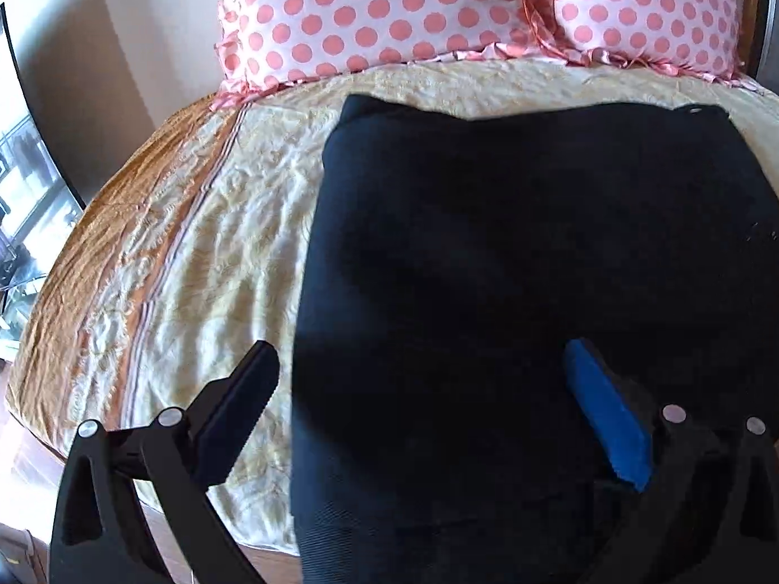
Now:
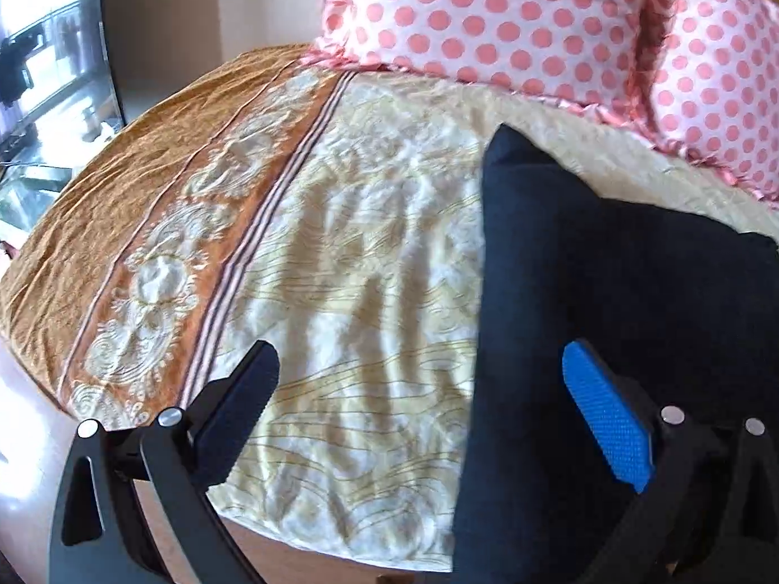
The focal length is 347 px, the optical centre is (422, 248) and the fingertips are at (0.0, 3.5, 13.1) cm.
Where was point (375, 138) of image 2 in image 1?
[263, 155]
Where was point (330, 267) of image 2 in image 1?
[215, 281]
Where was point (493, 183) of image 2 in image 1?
[326, 154]
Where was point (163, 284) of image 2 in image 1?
[108, 335]
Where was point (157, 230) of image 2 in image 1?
[103, 294]
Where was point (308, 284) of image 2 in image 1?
[198, 300]
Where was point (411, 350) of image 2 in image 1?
[275, 335]
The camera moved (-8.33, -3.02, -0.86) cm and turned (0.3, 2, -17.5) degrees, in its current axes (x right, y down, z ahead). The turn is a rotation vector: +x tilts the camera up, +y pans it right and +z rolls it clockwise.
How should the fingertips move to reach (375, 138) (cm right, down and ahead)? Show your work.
Same point in image 1: (263, 155)
Lens distortion: too large to triangulate
Depth ≈ 29.2 cm
Right of the camera ≈ -4.1 cm
Down from the camera ≈ -9.6 cm
Offset = (right, down, depth) − fingertips = (-4.1, -9.6, 29.2) − (0.0, 3.5, 13.1) = (-4.1, -13.1, 16.1) cm
Would closing now pinch that exact spot? no
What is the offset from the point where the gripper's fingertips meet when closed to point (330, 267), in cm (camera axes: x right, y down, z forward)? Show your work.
Same point in image 1: (215, 281)
Lens distortion: too large to triangulate
Depth ≈ 19.0 cm
Right of the camera ≈ -5.2 cm
Down from the camera ≈ 1.1 cm
Offset = (right, down, depth) − fingertips = (-5.2, 1.1, 19.0) − (0.0, 3.5, 13.1) = (-5.2, -2.4, 5.9) cm
Would closing now pinch that exact spot? no
